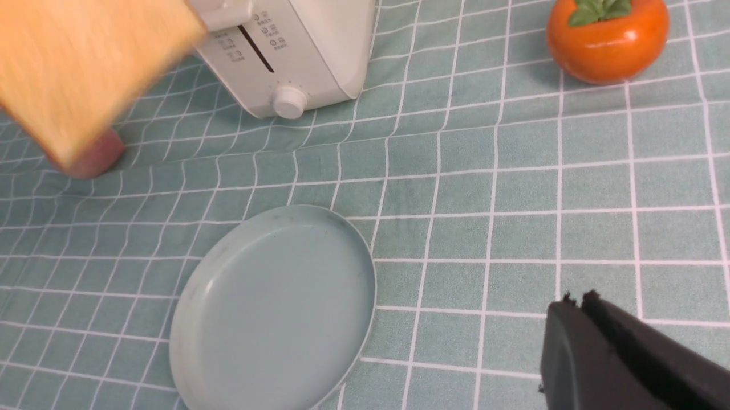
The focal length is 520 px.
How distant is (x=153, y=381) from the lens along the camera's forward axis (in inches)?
17.85

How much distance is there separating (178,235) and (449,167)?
0.292 metres

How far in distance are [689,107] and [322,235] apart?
299mm

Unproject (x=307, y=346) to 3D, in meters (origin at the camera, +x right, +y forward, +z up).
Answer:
(-0.054, 0.405, -0.104)

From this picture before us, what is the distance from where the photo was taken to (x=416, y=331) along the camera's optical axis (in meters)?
0.377

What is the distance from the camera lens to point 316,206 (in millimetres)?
452

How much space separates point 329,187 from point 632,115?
25.9 cm

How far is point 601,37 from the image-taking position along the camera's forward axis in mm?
379

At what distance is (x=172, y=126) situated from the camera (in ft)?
2.129

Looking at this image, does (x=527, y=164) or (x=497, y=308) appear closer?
(x=497, y=308)

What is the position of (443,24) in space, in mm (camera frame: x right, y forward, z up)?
(70, 543, 199)

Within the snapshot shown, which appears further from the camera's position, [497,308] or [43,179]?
[43,179]

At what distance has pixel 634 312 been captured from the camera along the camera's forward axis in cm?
32.5

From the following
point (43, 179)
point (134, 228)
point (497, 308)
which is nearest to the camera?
point (497, 308)

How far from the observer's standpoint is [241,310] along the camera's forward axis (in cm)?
45.2

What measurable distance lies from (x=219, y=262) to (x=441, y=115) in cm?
24.7

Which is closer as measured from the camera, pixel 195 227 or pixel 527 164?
pixel 527 164

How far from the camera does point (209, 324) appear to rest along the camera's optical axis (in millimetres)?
458

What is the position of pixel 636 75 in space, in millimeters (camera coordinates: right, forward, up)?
(209, 417, 112)

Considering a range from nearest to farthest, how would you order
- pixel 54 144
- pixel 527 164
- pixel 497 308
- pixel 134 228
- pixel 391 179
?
pixel 54 144 → pixel 497 308 → pixel 527 164 → pixel 391 179 → pixel 134 228

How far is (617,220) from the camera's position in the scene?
35.9cm

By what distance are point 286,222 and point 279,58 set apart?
5.83 inches

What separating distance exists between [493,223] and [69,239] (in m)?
0.500
